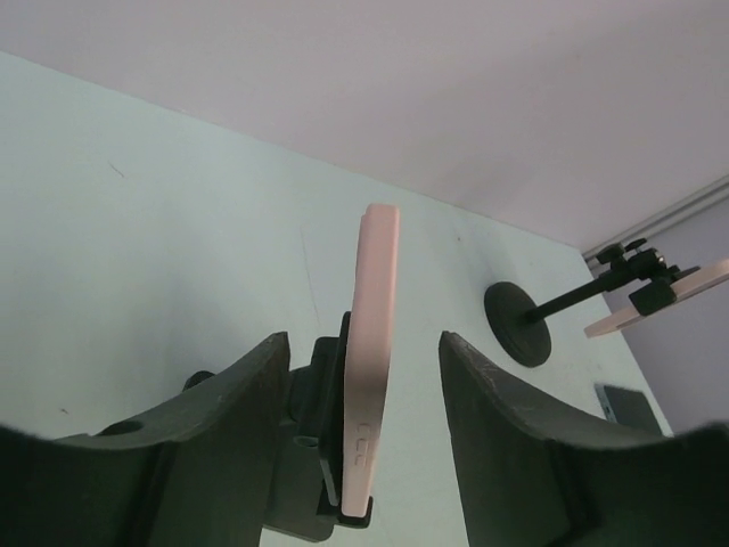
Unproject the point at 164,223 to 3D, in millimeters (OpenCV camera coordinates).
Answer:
(-140, -37, 304)

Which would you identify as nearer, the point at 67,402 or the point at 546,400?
the point at 546,400

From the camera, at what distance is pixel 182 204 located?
12.65 inches

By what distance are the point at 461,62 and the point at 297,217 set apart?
0.199 m

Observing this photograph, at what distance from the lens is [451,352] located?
0.121 m

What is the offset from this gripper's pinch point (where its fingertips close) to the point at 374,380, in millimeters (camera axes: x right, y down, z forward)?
(3, 10, -29)

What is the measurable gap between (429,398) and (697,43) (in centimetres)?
44.5

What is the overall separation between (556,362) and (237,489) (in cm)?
56.1

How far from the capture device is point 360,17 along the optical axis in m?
0.329

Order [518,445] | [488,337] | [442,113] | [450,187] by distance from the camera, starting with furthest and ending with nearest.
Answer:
[450,187], [488,337], [442,113], [518,445]

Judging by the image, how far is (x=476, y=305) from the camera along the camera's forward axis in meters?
0.518

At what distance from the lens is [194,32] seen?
306 mm

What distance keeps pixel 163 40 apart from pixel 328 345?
0.832 feet

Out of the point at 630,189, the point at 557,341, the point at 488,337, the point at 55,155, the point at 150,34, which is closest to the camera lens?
the point at 55,155

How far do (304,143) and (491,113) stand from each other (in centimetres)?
19.6

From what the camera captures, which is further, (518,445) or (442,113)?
(442,113)

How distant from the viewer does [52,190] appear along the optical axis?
0.871 ft

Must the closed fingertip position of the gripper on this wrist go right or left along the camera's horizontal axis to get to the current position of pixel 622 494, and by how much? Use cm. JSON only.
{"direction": "right", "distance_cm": 2.7}

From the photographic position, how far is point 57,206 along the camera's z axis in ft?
0.863

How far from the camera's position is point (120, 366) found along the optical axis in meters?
0.244

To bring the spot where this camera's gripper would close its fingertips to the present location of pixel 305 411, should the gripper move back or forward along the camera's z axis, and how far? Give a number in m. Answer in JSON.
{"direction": "forward", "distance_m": 0.030}

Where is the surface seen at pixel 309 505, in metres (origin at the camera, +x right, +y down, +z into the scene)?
(-0.036, 0.139, 0.269)

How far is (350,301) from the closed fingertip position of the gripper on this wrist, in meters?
0.237

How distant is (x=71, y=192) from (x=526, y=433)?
0.302 meters

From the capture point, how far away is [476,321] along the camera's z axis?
50.2 centimetres

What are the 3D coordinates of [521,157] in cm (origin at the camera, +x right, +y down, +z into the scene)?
(18.6, -14.6, 54.2)

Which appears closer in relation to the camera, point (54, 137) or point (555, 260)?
point (54, 137)
